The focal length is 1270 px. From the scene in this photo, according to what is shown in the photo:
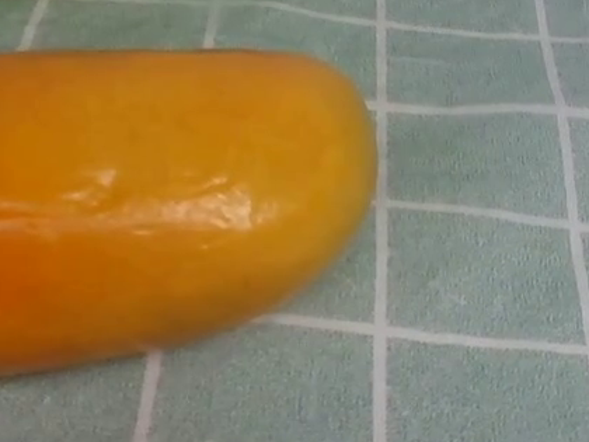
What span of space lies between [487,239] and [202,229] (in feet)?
0.288

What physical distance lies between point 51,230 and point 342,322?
7.5cm

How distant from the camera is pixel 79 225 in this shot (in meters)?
0.236

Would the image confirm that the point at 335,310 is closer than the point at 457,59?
Yes

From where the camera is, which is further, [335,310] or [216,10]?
[216,10]

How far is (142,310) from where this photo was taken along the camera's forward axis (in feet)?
0.807

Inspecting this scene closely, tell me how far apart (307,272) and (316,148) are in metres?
0.026

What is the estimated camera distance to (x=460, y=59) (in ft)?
1.169

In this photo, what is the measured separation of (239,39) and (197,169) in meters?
0.118

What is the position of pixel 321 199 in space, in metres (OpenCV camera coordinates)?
(0.006, -0.004, 0.256)

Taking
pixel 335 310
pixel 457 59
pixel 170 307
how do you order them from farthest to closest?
pixel 457 59
pixel 335 310
pixel 170 307

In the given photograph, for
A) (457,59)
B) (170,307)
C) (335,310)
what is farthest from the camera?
(457,59)

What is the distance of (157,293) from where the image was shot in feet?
0.802

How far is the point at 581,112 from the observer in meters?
0.342

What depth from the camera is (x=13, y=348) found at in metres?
0.243

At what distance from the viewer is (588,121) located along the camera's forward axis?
13.38 inches

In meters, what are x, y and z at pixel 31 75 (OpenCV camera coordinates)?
(-0.052, -0.029, 0.255)

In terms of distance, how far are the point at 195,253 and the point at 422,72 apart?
0.130 metres

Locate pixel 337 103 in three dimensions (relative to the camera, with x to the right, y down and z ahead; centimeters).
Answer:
(0.9, -2.5, 27.1)

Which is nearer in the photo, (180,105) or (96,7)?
(180,105)

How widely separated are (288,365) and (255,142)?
0.050 metres

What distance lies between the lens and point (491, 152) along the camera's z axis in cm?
32.7

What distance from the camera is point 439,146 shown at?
32.8cm
